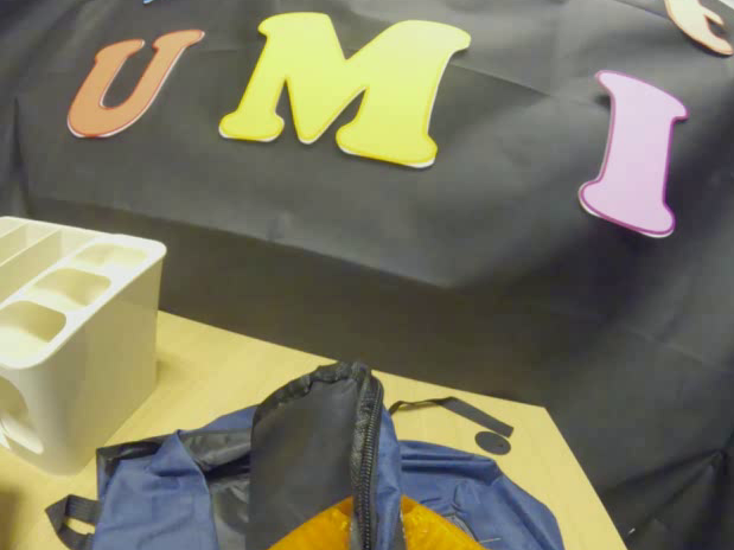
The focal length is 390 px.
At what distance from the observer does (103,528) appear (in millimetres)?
176

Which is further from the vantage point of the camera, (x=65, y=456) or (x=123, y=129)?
(x=123, y=129)

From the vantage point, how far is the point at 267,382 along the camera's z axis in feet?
1.671

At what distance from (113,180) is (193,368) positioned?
1.419 ft

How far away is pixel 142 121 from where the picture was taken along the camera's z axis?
57.6 centimetres

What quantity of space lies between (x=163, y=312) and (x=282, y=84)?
0.499 metres

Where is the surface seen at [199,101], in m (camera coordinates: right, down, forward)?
(-0.279, -0.358, 0.569)

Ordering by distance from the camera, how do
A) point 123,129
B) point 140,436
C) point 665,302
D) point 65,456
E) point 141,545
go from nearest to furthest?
point 141,545, point 65,456, point 140,436, point 665,302, point 123,129

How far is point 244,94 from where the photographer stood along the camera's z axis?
558 millimetres

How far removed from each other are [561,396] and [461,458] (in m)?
0.332

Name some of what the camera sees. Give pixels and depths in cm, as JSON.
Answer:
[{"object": "wooden table", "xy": [214, 371], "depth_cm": 50.1}]

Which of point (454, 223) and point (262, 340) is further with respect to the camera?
point (262, 340)

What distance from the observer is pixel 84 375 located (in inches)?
10.11

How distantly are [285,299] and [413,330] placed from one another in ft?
0.683

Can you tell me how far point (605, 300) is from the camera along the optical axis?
0.518 meters

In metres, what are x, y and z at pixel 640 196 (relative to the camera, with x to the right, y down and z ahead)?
(0.395, -0.160, 0.467)

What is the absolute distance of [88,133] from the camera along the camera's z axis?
1.848 feet

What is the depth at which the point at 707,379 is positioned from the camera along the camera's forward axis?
1.577ft
